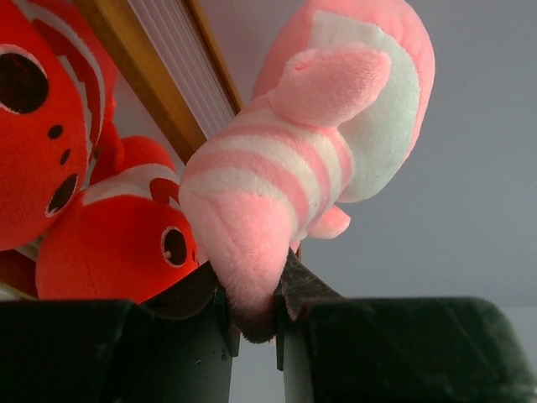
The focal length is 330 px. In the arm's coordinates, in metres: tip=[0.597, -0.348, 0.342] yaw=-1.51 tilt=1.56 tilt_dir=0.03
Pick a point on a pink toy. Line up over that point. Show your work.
Pink toy: pixel (327, 130)
Where the gripper would land: (128, 261)
Offset right in the image ~ -0.037 m (as if seen from straight overhead; perspective puts the point's pixel right of the landing spot)
Offset up in the image ~ 0.020 m
Image right, in the arm's axes = (cos(yaw), sin(yaw)) = (cos(-1.51), sin(-1.51)) = (0.061, -0.998)
Image up, in the arm's axes = (-sin(yaw), cos(yaw)) = (0.998, 0.061)
Move = offset right * image right + offset up * image up = -0.037 * (0.061, -0.998) + 0.020 * (0.998, 0.061) = (0.018, 0.038) m
Target = tip + move = (0.597, -0.348) + (0.018, 0.038) = (0.615, -0.310) m
Length of the move = sqrt(0.018**2 + 0.038**2) = 0.042 m
Lined up to begin with (within 0.02 m)? 0.042 >= 0.02, so no
